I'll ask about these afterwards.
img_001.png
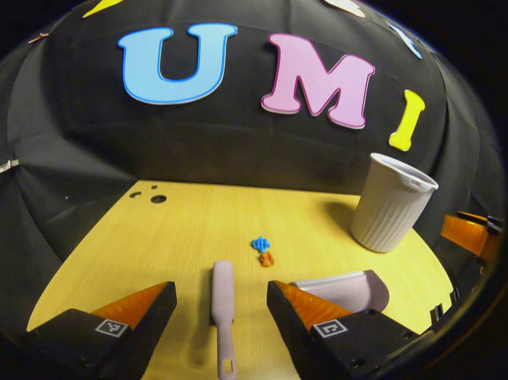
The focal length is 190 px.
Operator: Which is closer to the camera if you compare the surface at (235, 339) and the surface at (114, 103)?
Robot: surface at (235, 339)
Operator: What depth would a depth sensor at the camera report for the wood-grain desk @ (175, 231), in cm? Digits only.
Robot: 43.5
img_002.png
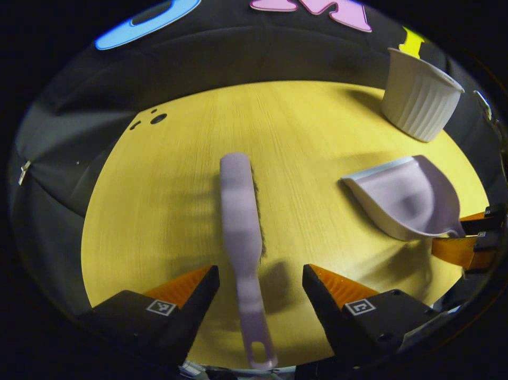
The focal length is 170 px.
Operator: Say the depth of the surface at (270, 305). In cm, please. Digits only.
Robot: 14.1
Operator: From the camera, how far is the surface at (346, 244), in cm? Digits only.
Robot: 16.8
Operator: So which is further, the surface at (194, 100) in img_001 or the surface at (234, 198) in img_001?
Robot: surface at (234, 198) in img_001
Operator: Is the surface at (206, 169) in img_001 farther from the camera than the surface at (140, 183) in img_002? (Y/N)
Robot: Y
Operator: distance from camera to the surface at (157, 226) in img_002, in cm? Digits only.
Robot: 20.5
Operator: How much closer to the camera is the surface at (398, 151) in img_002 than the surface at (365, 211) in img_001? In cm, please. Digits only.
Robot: 23.4
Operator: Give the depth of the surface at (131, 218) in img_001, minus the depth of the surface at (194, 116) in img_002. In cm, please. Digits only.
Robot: 9.8
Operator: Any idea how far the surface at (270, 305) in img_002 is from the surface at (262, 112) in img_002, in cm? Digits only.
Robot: 37.2
